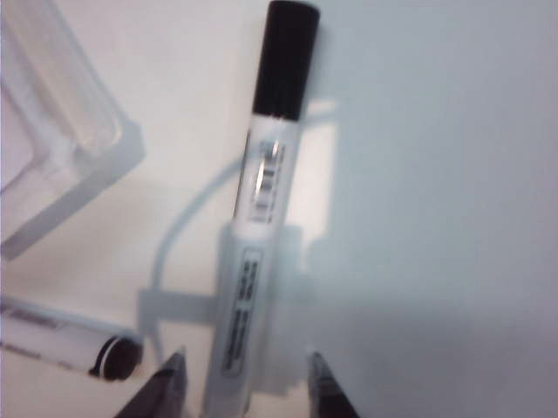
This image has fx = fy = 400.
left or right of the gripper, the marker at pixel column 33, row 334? left
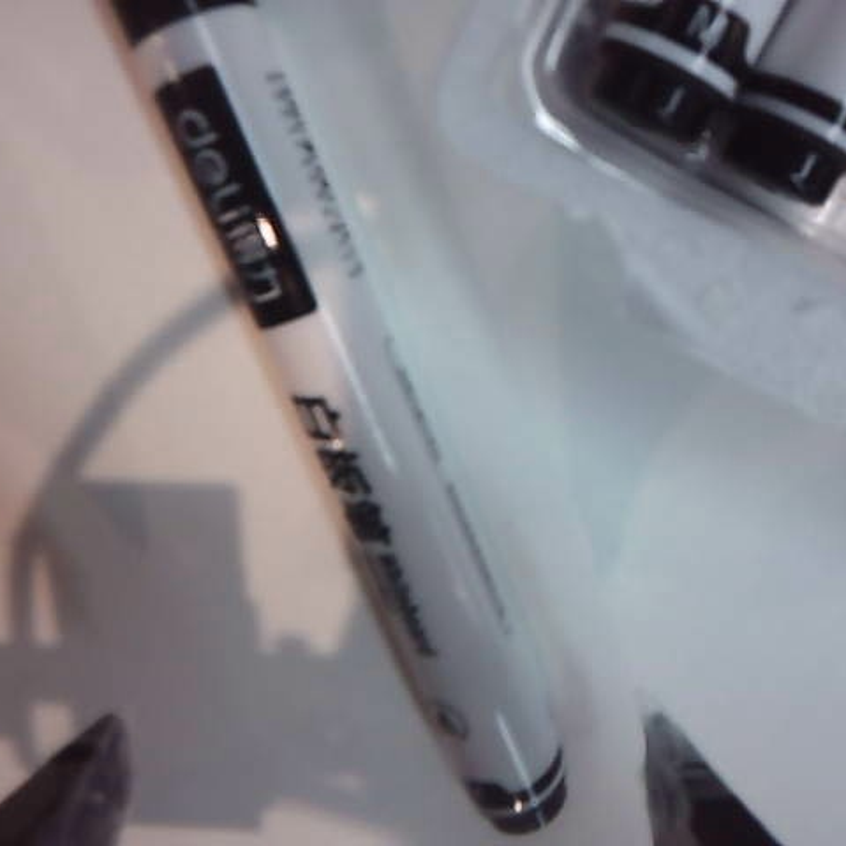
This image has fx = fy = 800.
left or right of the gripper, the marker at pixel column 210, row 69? left
